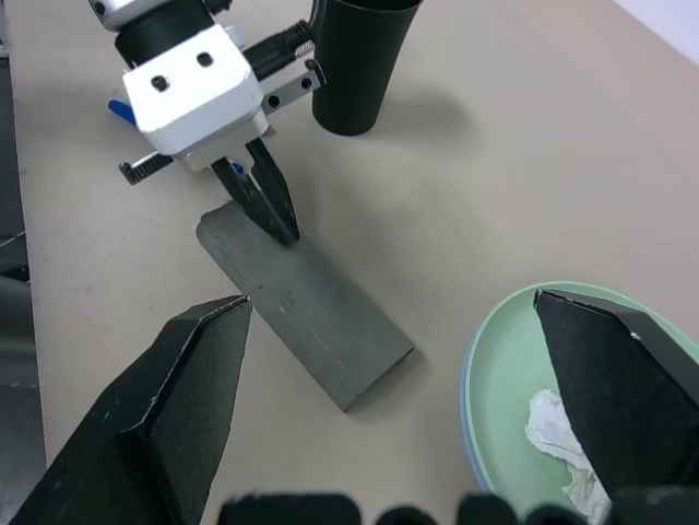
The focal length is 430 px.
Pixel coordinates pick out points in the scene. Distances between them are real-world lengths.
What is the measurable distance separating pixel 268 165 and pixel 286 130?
139 millimetres

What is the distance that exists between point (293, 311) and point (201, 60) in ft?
0.465

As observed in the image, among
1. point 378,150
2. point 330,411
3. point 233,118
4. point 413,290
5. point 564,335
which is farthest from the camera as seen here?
point 378,150

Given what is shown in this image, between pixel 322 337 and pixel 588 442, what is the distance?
18.2 centimetres

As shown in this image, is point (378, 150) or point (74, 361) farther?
point (378, 150)

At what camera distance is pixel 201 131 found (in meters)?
0.170

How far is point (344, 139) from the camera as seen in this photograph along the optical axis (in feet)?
1.238

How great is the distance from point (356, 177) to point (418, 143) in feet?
0.249

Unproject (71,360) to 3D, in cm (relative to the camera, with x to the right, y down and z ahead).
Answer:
(-16.1, 5.7, 25.1)

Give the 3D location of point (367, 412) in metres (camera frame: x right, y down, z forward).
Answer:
(0.014, 0.089, 0.254)

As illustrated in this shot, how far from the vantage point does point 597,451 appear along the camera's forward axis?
0.079m

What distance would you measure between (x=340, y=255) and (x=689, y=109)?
47.5 cm

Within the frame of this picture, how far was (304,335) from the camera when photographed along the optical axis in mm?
253

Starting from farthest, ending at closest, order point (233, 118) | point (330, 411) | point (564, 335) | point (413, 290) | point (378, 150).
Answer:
1. point (378, 150)
2. point (413, 290)
3. point (330, 411)
4. point (233, 118)
5. point (564, 335)

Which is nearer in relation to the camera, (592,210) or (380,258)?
(380,258)

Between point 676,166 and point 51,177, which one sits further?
point 676,166

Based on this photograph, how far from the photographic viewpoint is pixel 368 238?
324 mm

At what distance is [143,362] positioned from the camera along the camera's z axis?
7.0 centimetres

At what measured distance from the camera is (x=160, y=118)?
16.4cm

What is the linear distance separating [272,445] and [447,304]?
15.0 cm

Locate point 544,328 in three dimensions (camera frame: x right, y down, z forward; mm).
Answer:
(47, 15, 99)

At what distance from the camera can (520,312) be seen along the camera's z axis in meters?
0.291

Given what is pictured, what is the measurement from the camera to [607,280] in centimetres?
34.1
